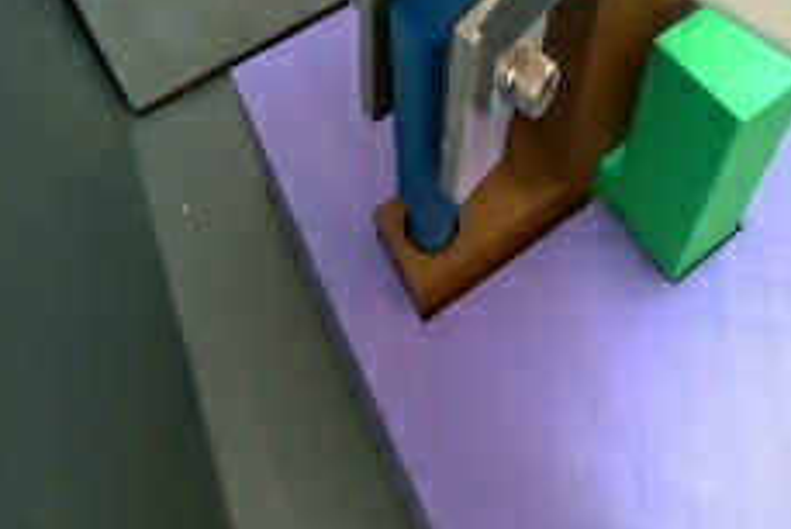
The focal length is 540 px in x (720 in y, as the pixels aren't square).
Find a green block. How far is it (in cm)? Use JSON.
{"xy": [716, 105], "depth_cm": 14.0}
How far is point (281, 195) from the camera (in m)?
0.22
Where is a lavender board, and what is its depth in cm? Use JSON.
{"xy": [602, 465], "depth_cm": 15.2}
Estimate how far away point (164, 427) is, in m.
0.20
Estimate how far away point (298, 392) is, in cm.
22.9
